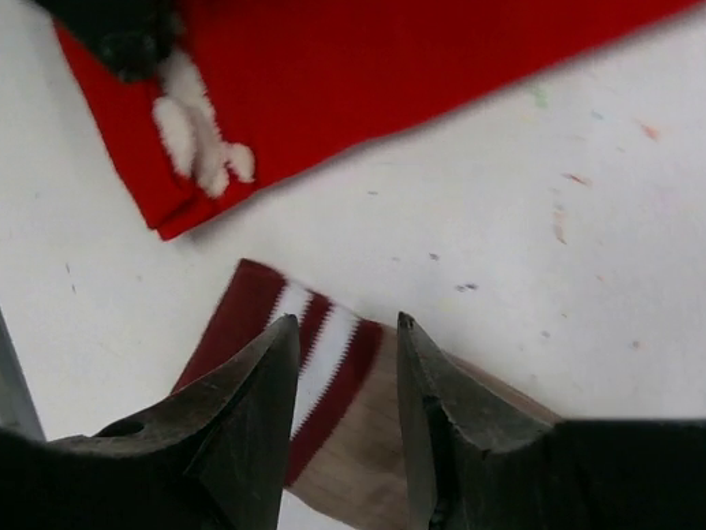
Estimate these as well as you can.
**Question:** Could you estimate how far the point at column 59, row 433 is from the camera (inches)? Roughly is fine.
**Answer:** Roughly 9 inches.

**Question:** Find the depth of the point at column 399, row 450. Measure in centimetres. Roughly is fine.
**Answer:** Roughly 20 centimetres.

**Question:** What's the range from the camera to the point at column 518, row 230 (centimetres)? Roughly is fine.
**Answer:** Roughly 18 centimetres.

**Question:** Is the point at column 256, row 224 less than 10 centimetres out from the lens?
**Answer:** No.

